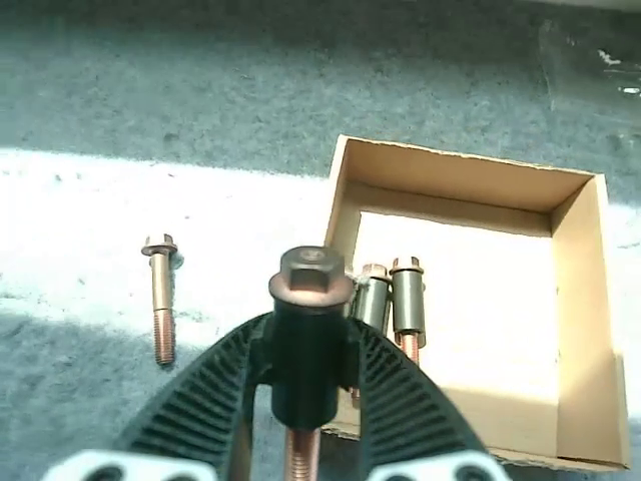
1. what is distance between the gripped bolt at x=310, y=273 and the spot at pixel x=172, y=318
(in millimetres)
175 millimeters
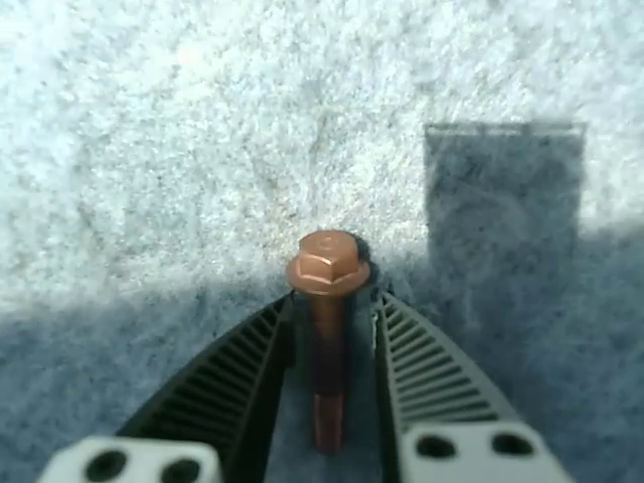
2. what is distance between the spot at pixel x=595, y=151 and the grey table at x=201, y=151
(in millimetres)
91 millimeters
